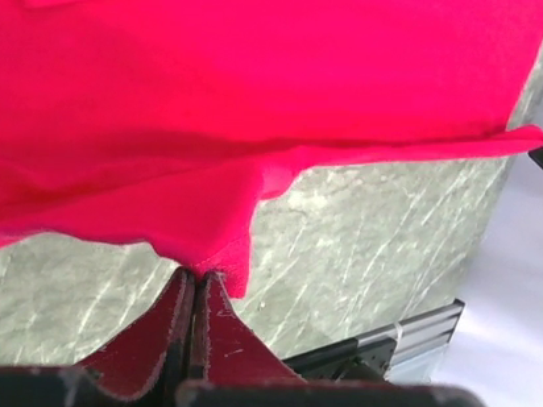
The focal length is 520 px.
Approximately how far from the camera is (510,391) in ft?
2.510

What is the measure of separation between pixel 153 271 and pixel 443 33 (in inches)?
12.88

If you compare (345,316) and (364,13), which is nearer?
(364,13)

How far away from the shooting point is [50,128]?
25.5 cm

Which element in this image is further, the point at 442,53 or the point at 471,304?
the point at 471,304

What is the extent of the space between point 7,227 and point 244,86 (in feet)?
0.561

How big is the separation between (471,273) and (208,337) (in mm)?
758

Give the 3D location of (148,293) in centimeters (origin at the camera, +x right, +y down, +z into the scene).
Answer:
(-8.7, 6.3, 35.4)

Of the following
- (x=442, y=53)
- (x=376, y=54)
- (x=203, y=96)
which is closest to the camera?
(x=203, y=96)

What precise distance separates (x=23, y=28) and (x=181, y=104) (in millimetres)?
100

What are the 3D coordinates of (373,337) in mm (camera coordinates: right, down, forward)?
(123, 164, 635)

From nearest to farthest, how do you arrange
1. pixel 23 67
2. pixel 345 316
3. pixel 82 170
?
1. pixel 23 67
2. pixel 82 170
3. pixel 345 316

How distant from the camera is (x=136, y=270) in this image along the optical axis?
13.36 inches

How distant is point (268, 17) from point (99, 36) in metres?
0.114

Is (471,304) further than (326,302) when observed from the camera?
Yes

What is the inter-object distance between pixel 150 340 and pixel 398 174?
1.510 ft

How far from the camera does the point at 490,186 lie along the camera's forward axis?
69.5 cm

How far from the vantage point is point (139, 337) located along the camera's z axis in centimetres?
9.1

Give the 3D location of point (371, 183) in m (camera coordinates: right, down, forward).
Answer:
(0.092, -0.018, 0.495)

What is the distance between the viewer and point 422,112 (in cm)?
50.4

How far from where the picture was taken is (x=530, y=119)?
695mm

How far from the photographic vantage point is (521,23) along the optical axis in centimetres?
57.0

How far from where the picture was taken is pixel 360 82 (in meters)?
0.419
